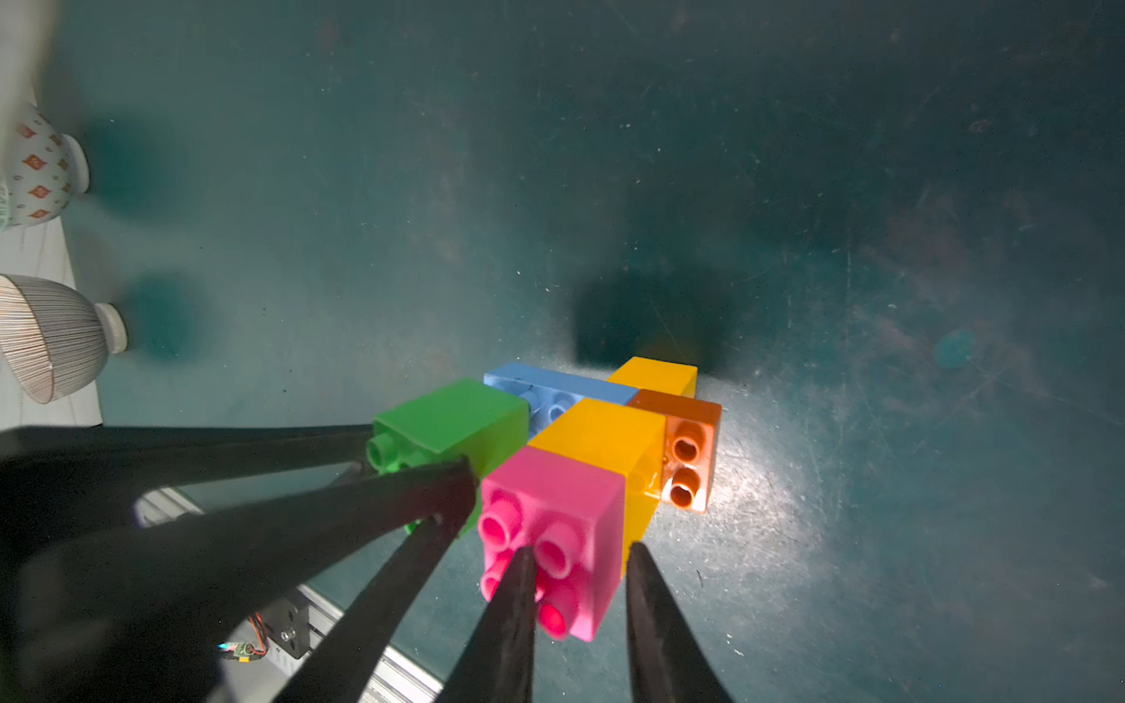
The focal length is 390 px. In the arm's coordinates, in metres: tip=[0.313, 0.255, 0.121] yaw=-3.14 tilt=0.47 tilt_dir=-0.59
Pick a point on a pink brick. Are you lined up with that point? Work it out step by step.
Pink brick: pixel (554, 487)
Where the gripper would land: (570, 571)
Gap right in the picture: about -0.004 m
Gap up in the picture: about 0.020 m
Picture right, in the arm's axes = (cos(yaw), sin(yaw)) = (cos(-3.14), sin(-3.14)) = (-1.000, -0.002)
Picture up, in the arm's axes = (-sin(yaw), cos(yaw)) = (0.002, -1.000)
Move = gap right * picture right + gap up * picture up = -0.004 * (-1.000, -0.002) + 0.020 * (0.002, -1.000) = (0.004, -0.020) m
New position = tip + move = (0.313, 0.255) + (0.004, -0.020) = (0.317, 0.235) m
Length of the move = sqrt(0.004^2 + (-0.020)^2) = 0.02040 m
Lined up (within 0.02 m)? 0.02040 >= 0.02, so no
